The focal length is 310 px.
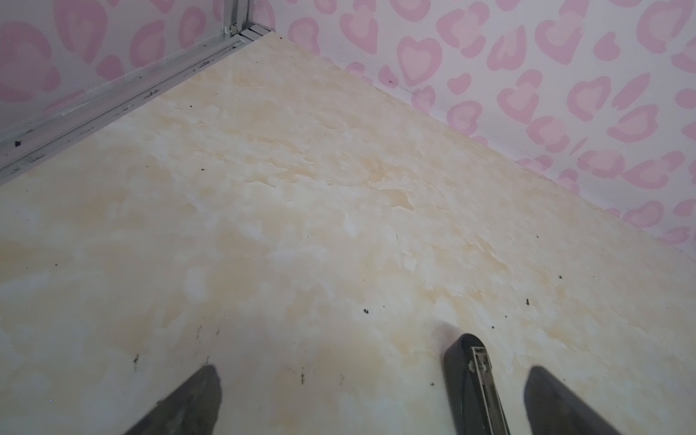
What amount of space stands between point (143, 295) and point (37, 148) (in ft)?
0.555

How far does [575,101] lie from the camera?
1.499 feet

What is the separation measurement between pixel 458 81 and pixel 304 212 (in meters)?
0.362

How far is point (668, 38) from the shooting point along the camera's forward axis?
0.380 meters

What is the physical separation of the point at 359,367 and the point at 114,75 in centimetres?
40.7

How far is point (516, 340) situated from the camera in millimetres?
280

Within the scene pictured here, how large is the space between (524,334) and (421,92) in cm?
38.7

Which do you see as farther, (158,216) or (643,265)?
(643,265)

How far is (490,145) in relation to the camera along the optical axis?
0.539 metres

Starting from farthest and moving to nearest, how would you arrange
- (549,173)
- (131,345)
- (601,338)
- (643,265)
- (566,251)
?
(549,173) → (643,265) → (566,251) → (601,338) → (131,345)

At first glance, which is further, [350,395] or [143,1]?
[143,1]

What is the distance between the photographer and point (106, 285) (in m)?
0.205

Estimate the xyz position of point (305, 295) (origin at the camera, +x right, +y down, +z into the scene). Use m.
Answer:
(-0.032, 0.056, 0.242)

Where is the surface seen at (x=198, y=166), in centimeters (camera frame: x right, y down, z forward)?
(-13.2, -4.4, 28.5)

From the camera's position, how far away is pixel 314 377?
0.210m

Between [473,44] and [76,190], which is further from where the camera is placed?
[473,44]

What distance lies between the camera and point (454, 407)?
22.2cm

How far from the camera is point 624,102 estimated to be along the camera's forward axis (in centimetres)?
43.9

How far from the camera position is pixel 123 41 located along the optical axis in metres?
0.366

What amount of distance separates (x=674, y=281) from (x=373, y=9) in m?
0.607

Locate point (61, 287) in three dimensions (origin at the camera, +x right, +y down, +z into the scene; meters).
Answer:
(-0.169, 0.038, 0.197)

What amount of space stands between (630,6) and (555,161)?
0.734 ft

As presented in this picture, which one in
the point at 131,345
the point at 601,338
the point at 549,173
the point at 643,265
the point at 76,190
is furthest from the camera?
the point at 549,173
